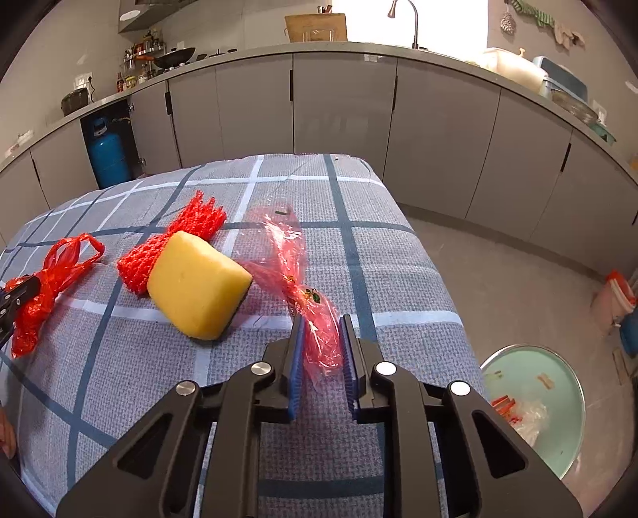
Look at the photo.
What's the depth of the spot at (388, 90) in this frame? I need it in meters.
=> 0.758 meters.
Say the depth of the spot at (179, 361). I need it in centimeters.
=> 13.0 centimeters.
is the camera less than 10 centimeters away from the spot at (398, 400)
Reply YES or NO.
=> YES.
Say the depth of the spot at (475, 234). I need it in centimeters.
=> 102.9 centimeters.
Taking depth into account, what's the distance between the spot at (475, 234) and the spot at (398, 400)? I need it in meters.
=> 1.233 meters.
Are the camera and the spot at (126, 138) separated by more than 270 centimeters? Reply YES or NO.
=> NO.
